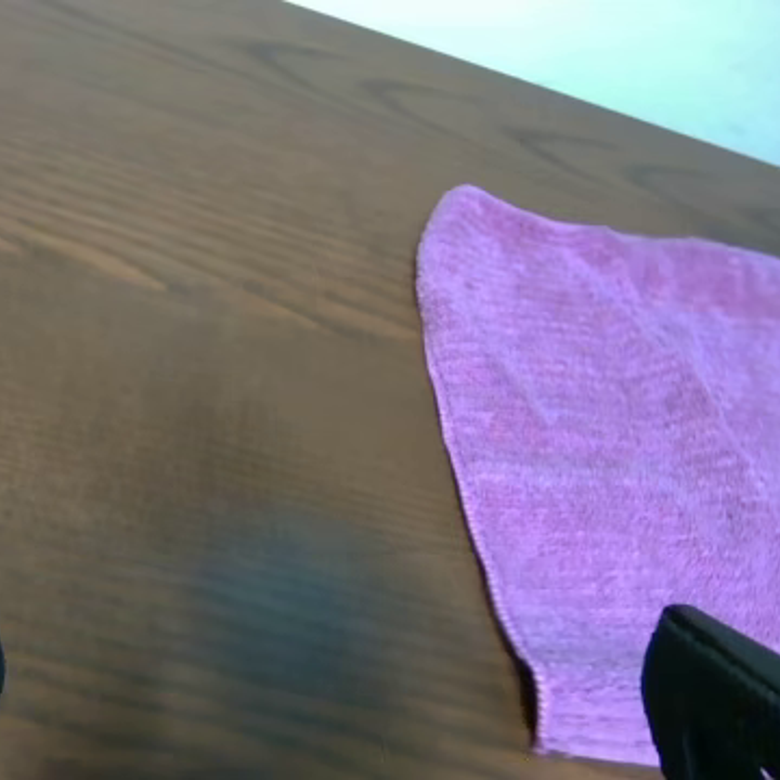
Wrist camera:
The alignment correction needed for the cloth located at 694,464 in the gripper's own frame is 174mm right and 100mm down.
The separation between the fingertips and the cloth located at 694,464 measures 287mm.
